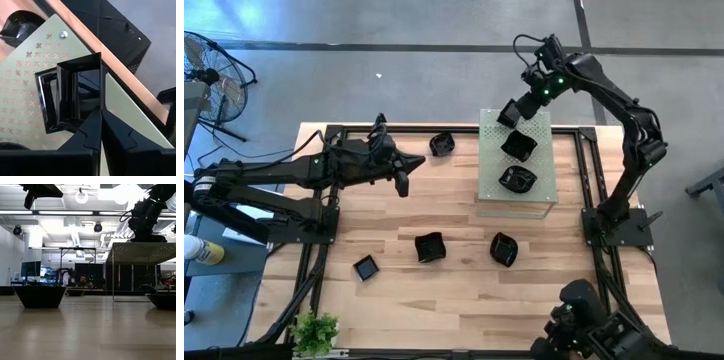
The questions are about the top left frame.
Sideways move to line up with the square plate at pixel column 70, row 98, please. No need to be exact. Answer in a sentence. I need to move sideways to line up with the square plate at pixel column 70, row 98, and the move is 1 in to the left.
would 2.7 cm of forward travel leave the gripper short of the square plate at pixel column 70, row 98 Yes.
